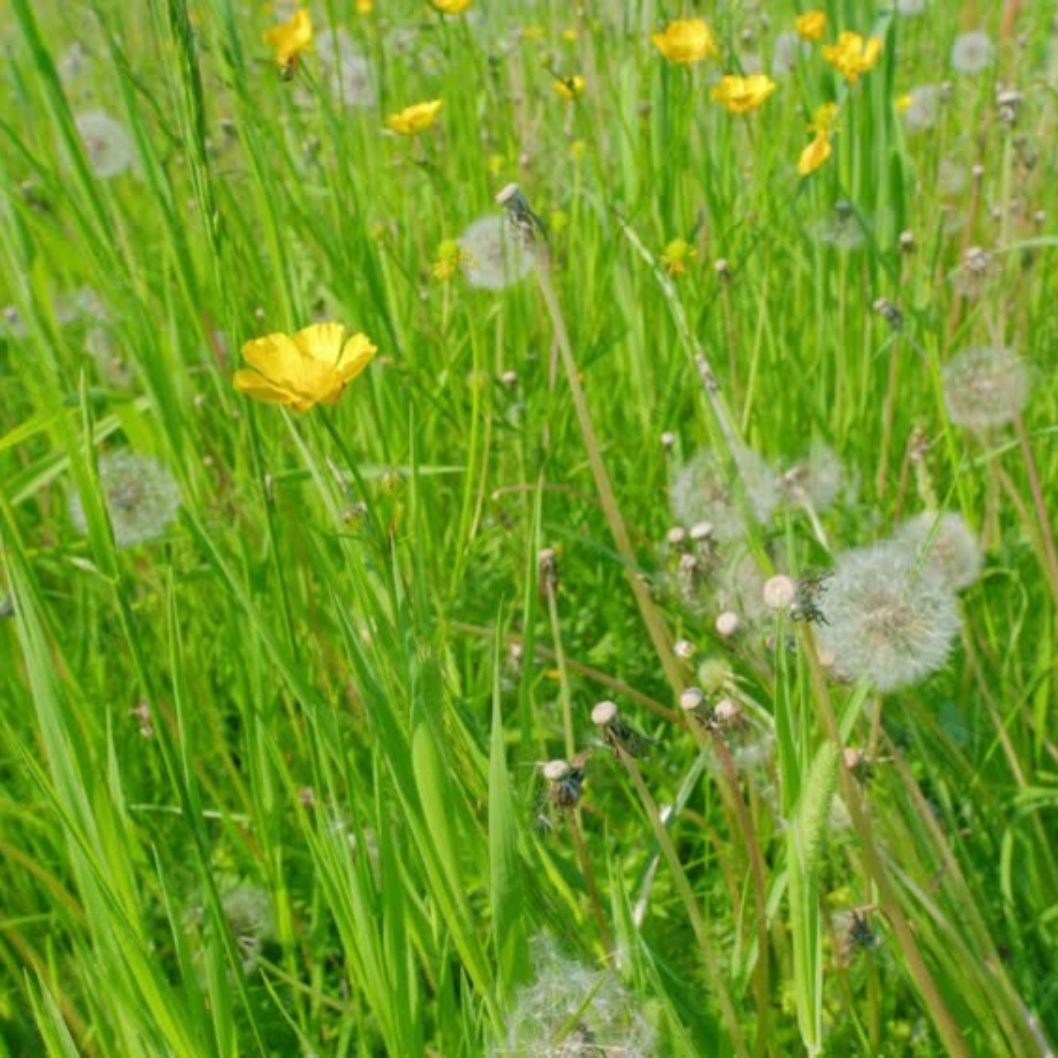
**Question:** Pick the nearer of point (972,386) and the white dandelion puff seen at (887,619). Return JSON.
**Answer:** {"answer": "white dandelion puff seen at (887,619)"}

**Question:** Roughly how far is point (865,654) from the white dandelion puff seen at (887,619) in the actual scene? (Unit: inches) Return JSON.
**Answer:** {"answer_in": 0.6}

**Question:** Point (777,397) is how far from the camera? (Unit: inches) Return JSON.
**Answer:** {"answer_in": 22.2}

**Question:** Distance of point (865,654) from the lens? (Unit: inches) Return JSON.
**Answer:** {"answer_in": 15.3}

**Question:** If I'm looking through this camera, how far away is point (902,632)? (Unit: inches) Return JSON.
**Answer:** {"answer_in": 15.6}

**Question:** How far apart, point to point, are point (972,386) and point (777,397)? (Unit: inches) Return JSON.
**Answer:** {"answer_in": 2.8}

